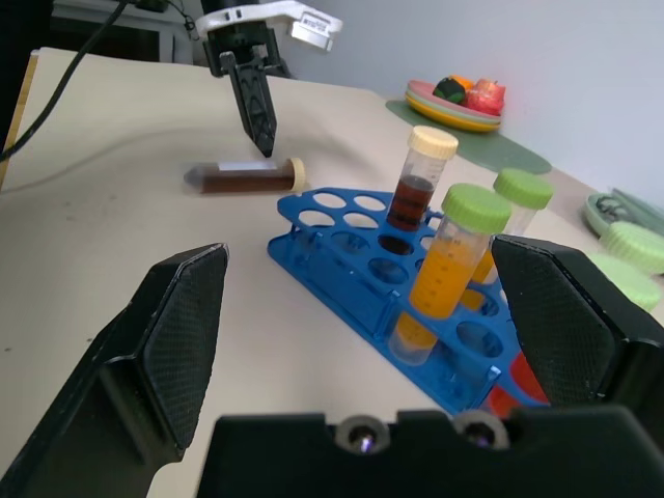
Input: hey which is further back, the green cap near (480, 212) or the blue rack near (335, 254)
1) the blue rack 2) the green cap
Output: 1)
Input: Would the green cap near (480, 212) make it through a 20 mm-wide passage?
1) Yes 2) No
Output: 2)
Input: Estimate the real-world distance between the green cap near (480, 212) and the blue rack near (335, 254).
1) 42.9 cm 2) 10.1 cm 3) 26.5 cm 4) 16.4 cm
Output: 2)
